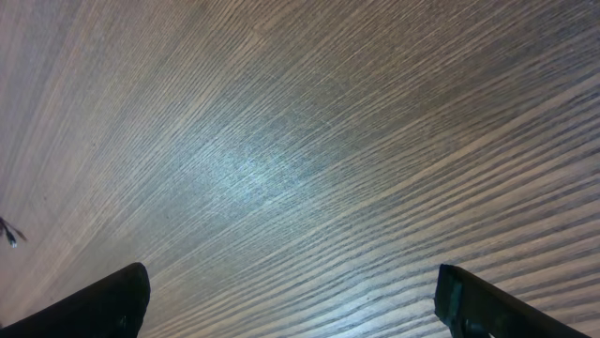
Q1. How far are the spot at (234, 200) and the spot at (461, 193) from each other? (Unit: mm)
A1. 157

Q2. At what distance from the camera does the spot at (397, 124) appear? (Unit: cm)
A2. 17

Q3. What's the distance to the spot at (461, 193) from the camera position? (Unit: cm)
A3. 16

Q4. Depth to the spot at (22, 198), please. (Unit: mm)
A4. 406

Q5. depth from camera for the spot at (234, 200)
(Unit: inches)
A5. 9

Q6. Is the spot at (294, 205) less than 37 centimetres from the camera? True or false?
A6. true

